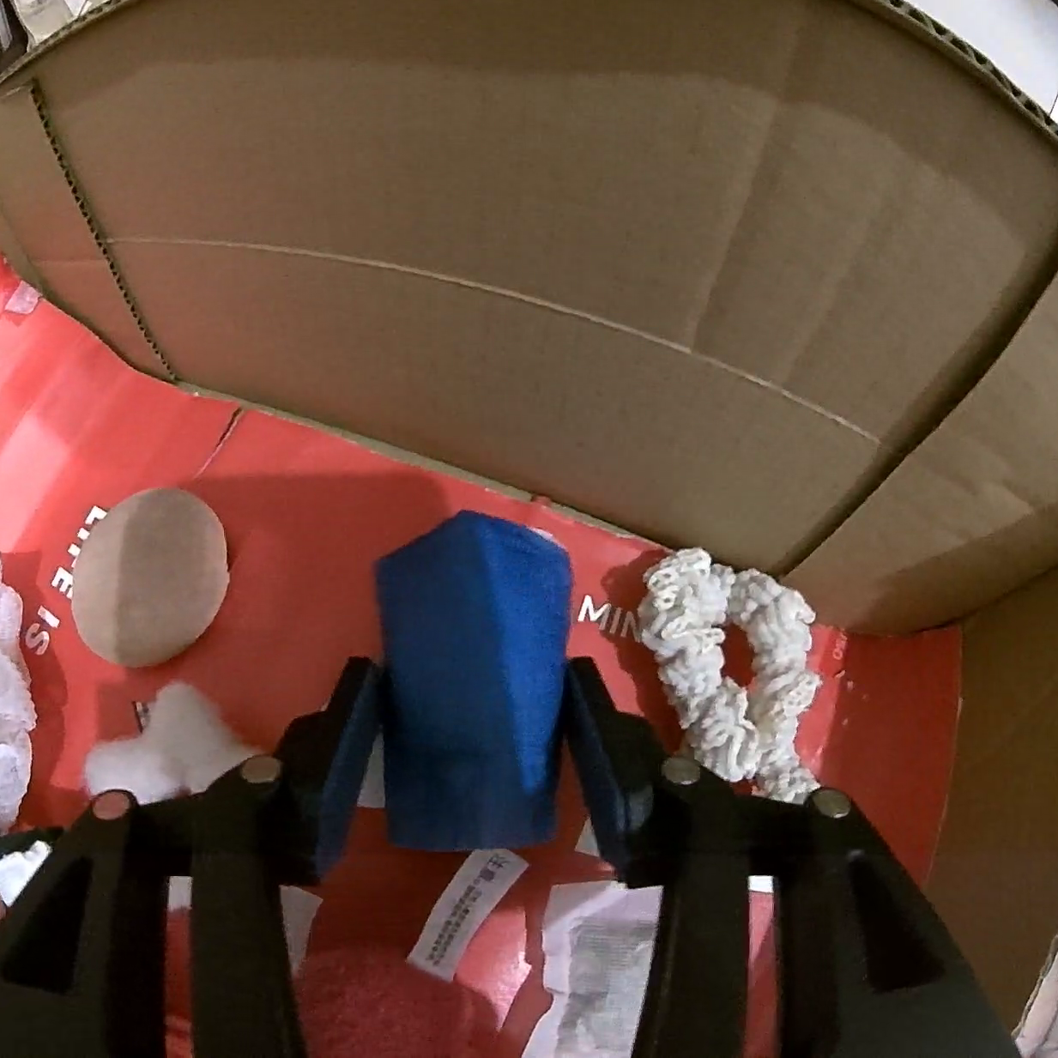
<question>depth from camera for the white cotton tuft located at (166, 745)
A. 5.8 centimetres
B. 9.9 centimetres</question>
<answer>B. 9.9 centimetres</answer>
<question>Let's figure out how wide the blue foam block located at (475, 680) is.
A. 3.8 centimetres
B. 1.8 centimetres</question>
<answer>A. 3.8 centimetres</answer>
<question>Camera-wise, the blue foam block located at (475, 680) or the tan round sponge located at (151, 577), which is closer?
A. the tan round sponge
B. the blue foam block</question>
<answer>B. the blue foam block</answer>
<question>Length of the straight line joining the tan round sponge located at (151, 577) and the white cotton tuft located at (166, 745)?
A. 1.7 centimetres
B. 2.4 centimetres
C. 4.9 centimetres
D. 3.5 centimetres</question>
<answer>C. 4.9 centimetres</answer>
